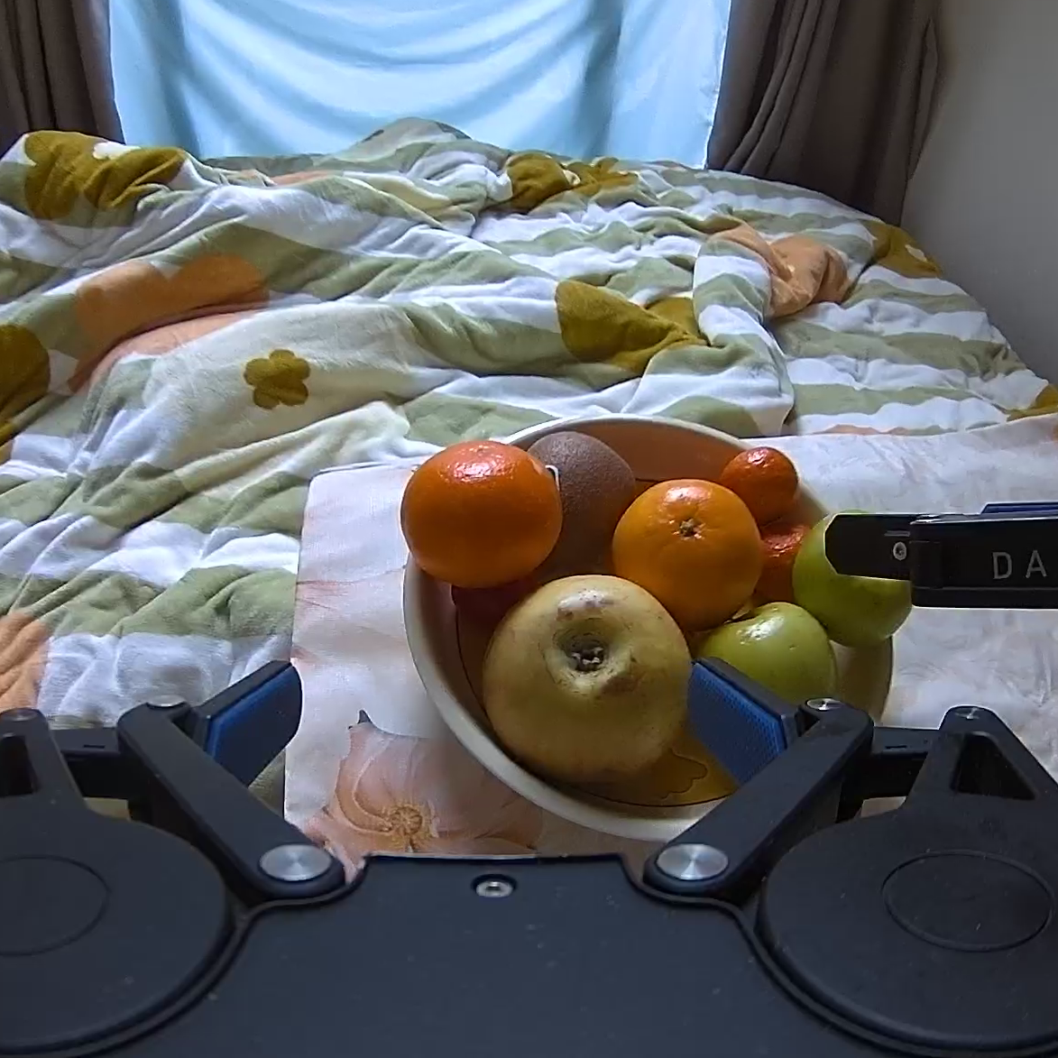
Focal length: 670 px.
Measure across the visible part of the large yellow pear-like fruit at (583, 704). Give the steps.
Real size ≈ 6.7 cm
Opposite edges: (576, 786), (595, 575)
Apparent size = sqrt((595 - 576)^2 + (786 - 575)^2) = 212 px
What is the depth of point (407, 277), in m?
0.737
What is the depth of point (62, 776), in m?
0.072
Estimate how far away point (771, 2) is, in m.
0.921
